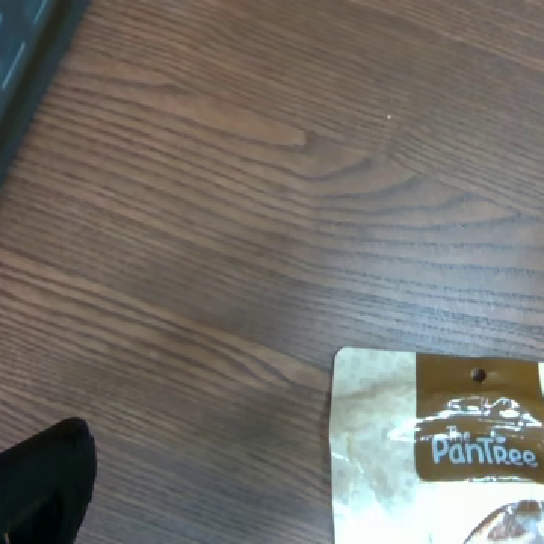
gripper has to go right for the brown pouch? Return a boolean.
True
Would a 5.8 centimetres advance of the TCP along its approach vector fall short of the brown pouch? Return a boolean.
True
